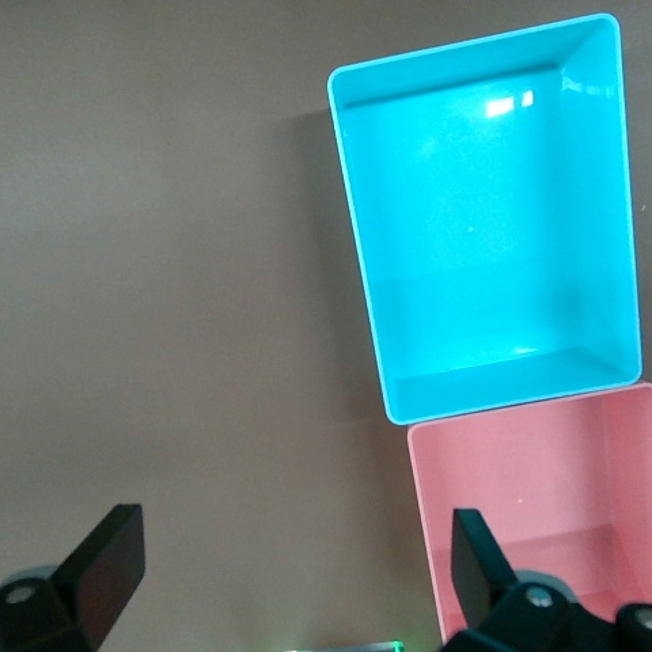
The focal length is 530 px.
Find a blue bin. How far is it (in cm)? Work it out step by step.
Location: (484, 146)
Opposite edges: (357, 246), (629, 197)
Span in the image = √((629 − 357)² + (246 − 197)²) = 276 px
Actual span ≈ 25.5 cm
Distance from the camera = focal length × actual span / span in the image = 530 × 25.5 / 276 = 49.0 cm
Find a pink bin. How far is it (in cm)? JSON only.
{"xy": [561, 474], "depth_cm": 61.1}
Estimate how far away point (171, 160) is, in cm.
54.2
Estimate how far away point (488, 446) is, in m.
0.605
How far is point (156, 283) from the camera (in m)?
0.569
